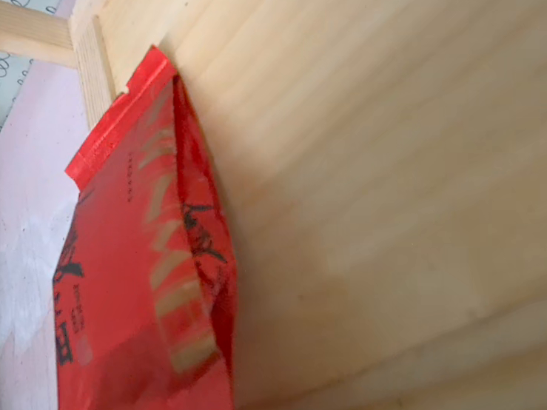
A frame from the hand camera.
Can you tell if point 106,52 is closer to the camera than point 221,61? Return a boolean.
False
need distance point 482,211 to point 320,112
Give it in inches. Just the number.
1.3
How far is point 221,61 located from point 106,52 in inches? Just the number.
2.7
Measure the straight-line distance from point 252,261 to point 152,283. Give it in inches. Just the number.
1.0
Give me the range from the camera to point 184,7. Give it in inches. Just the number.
5.5
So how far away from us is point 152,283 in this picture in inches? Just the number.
3.7
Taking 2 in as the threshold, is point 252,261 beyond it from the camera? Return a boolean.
True
